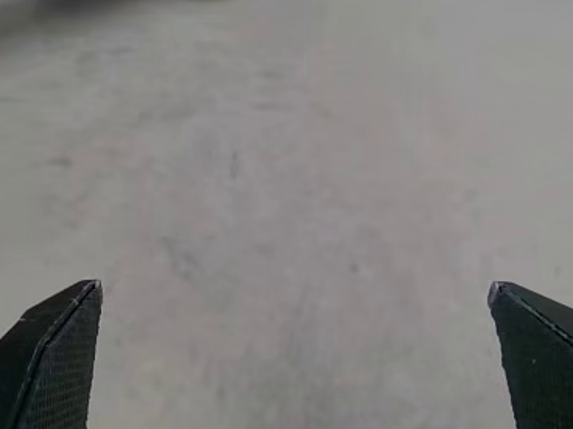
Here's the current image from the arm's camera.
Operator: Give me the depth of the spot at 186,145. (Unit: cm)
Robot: 26.7 centimetres
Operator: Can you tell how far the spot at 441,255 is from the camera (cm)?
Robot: 22.6 centimetres
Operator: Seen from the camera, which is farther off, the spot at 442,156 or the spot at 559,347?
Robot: the spot at 442,156
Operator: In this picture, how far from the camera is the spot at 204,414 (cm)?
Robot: 19.0 centimetres
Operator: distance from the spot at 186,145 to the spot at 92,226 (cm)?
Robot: 5.6 centimetres
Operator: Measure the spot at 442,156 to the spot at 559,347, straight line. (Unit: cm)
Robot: 18.0 centimetres
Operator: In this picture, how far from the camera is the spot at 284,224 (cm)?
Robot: 23.8 centimetres
